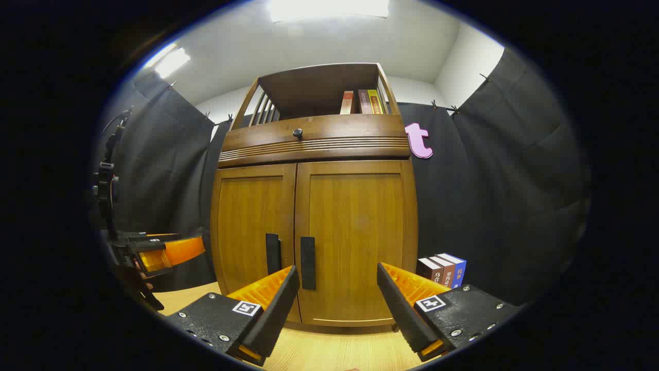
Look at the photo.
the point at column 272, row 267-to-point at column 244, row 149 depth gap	114 millimetres
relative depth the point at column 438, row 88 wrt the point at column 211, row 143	296 millimetres
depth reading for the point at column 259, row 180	419 millimetres
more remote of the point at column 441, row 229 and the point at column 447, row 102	the point at column 447, row 102
